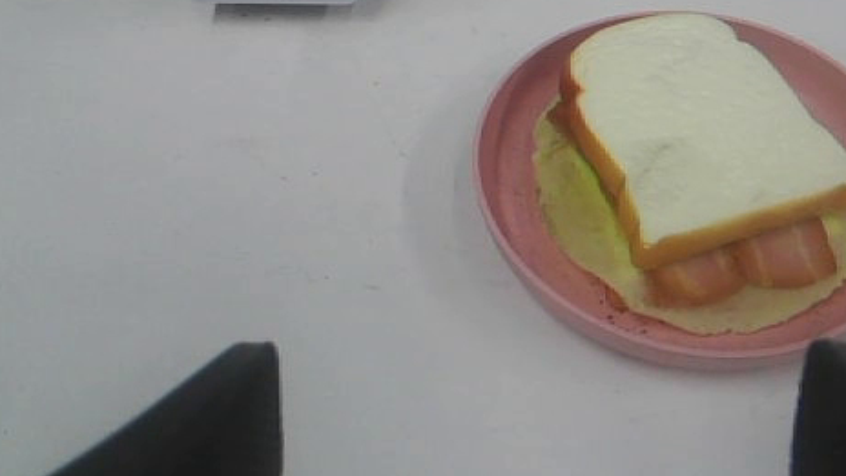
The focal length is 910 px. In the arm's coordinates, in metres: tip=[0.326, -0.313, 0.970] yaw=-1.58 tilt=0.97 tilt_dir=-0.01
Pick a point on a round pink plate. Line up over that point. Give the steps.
Round pink plate: at (509, 159)
Where the gripper would land: below the picture
Error right in the picture ≈ -0.008 m
Error up in the picture ≈ 0.224 m
Picture right, in the arm's axes = (cos(yaw), sin(yaw)) = (cos(-1.58), sin(-1.58)) = (-0.009, -1.000)
Picture up, in the arm's axes = (-sin(yaw), cos(yaw)) = (1.000, -0.009)
Move = error right × picture right + error up × picture up = -0.008 × (-0.009, -1.000) + 0.224 × (1.000, -0.009) = (0.224, 0.006) m
Goal = tip + move = (0.326, -0.313) + (0.224, 0.006) = (0.550, -0.307) m
Distance to move = √(0.224² + 0.006²) = 0.224 m
Lined up before the move (within 0.02 m)? 0.224 ≥ 0.02, so no
